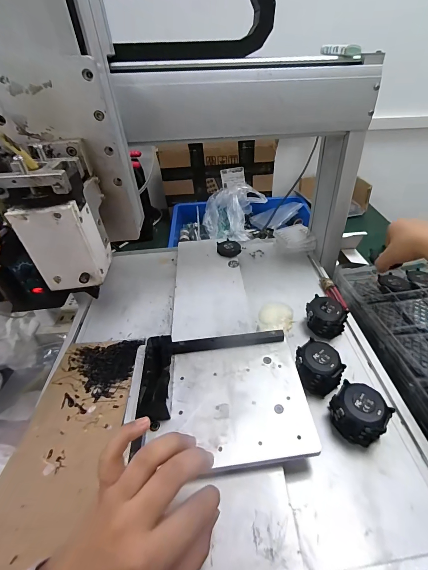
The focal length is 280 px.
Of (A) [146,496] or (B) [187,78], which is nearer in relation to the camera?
(A) [146,496]

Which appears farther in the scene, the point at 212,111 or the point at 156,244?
the point at 156,244

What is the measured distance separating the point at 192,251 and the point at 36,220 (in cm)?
34.2

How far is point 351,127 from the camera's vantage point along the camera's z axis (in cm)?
37.5

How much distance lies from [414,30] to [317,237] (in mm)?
1291

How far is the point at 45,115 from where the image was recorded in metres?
0.279

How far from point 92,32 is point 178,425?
1.368ft

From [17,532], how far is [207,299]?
31.7 centimetres

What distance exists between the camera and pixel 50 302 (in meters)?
0.526

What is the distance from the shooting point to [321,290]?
49.9 cm

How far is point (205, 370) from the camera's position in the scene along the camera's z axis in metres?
0.366

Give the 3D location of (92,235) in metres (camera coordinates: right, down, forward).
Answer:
(-0.123, -0.053, 0.294)

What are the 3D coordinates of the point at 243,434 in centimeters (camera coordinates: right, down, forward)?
(3.2, 15.0, 30.8)

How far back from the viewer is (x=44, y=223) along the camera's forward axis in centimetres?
26.2

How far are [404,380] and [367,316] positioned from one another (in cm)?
10.8

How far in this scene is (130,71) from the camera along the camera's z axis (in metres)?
0.328

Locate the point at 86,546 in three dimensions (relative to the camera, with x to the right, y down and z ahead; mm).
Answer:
(-85, 175, 223)

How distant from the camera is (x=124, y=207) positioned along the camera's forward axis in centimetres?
35.0

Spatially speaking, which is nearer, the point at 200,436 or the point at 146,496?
the point at 146,496

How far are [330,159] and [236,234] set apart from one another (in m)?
0.399

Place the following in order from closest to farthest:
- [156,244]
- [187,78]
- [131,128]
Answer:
[187,78] → [131,128] → [156,244]

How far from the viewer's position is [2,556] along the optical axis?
299mm

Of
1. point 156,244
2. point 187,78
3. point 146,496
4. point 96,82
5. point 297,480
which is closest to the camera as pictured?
point 146,496
